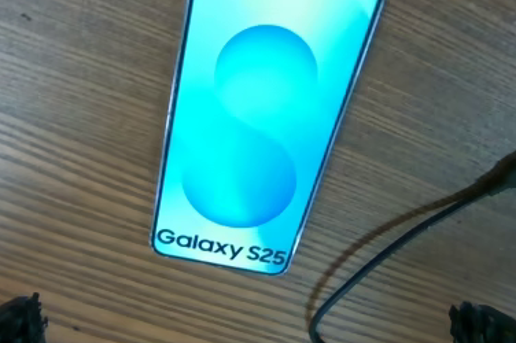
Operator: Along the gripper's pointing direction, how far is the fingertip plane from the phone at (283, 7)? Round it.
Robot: 0.11 m
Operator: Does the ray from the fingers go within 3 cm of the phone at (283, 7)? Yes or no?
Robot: No
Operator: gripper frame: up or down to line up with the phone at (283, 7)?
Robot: Up
